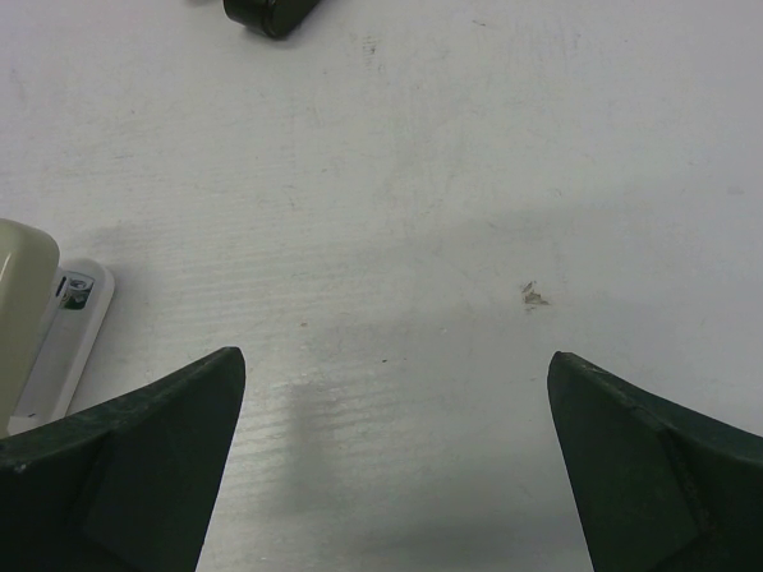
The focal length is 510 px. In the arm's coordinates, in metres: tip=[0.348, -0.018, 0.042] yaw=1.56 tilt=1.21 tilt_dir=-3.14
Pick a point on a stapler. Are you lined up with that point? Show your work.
Stapler: at (32, 275)
Where the gripper would land, going straight down: (401, 386)
Offset right in the picture ~ -0.116 m
Offset up in the picture ~ 0.028 m
Picture right, in the arm's axes = (cos(yaw), sin(yaw)) = (cos(1.56), sin(1.56)) = (0.011, 1.000)
Picture up, in the arm's axes = (-sin(yaw), cos(yaw)) = (-1.000, 0.011)
Move = offset right * picture right + offset up * picture up = -0.116 * (0.011, 1.000) + 0.028 * (-1.000, 0.011) = (-0.029, -0.116) m
New position = tip + move = (0.348, -0.018) + (-0.029, -0.116) = (0.319, -0.134) m
Length of the move = sqrt((-0.029)**2 + (-0.116)**2) = 0.120 m
Lined up (within 0.02 m)? 0.120 >= 0.02, so no
